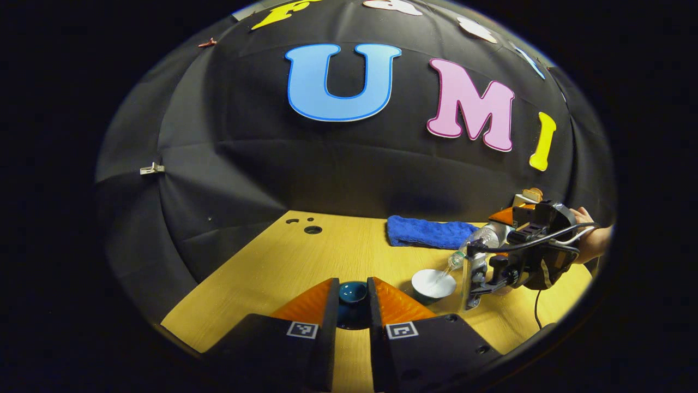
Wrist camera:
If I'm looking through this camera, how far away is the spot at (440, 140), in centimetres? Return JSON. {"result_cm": 44.3}
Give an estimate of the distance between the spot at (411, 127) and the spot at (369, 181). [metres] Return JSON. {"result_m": 0.226}
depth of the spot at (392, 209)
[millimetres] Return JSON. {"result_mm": 597}
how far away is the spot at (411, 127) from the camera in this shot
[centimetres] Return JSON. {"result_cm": 43.4}
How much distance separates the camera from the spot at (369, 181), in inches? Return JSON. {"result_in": 21.3}
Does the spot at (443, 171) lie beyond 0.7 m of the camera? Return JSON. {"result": false}
